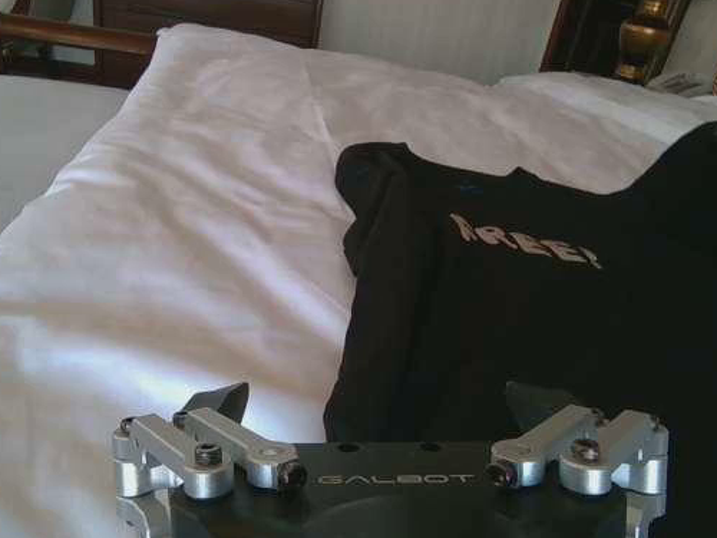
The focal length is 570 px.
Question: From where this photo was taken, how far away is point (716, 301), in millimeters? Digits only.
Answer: 527

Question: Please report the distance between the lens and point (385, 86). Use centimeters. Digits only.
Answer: 121.1

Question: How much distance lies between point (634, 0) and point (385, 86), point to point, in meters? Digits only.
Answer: 3.001

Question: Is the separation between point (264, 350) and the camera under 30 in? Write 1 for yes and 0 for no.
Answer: 1

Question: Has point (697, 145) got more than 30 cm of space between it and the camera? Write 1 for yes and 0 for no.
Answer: 1

